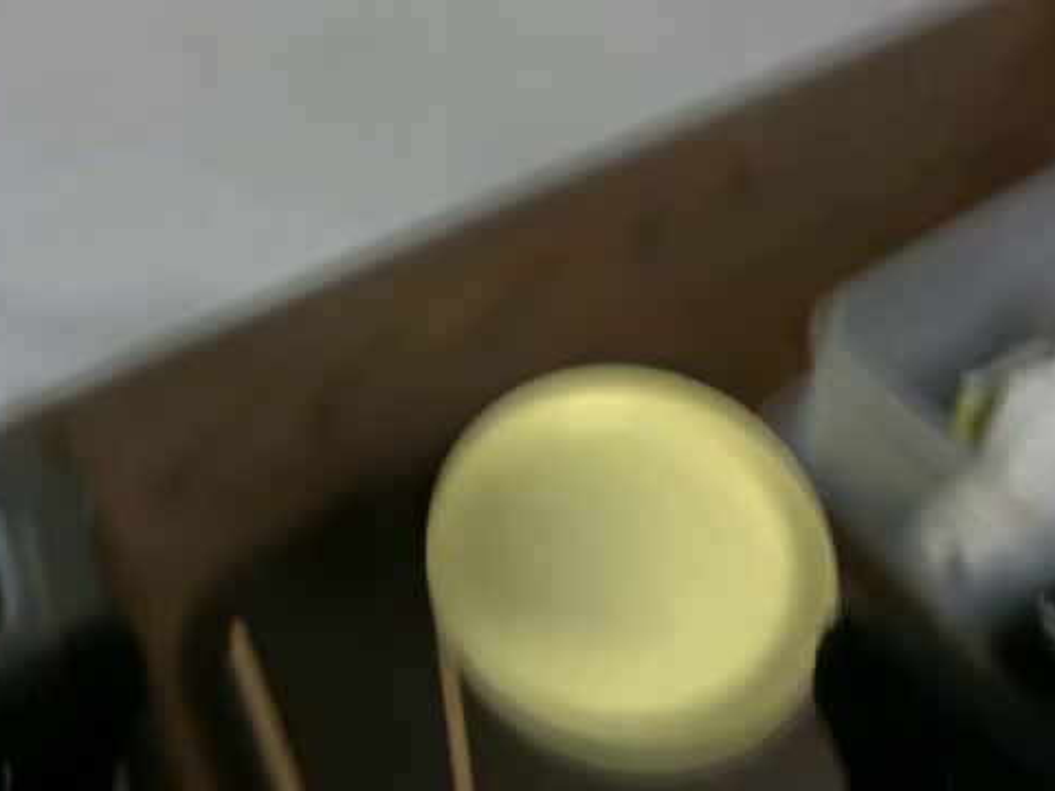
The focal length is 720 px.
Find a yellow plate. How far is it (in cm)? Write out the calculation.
Position in the image: (631, 559)
Edges: (429, 570), (834, 570)
Span in pixels = 834 - 429 = 405 px
True span ≈ 18.4 cm
Depth = focal length · true span / span in pixels = 720 · 18.4 / 405 = 32.7 cm
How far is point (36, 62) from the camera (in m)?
0.305
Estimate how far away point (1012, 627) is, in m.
0.298
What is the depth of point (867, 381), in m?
0.284
